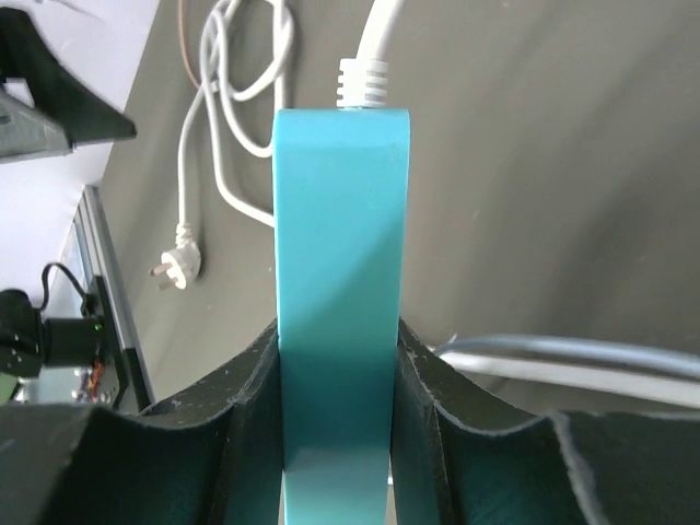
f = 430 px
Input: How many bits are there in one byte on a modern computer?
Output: Eight bits
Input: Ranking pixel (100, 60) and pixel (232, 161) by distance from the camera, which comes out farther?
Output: pixel (100, 60)
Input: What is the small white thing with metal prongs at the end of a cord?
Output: An electrical plug
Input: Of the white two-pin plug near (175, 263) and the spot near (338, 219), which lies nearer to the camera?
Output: spot near (338, 219)
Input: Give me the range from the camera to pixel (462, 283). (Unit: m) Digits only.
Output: 0.201
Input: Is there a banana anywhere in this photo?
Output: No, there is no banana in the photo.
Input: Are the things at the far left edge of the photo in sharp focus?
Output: No, the things at the far left edge look somewhat blurry.
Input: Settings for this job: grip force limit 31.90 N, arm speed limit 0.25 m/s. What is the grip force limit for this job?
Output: The grip force limit is 31.90 N.
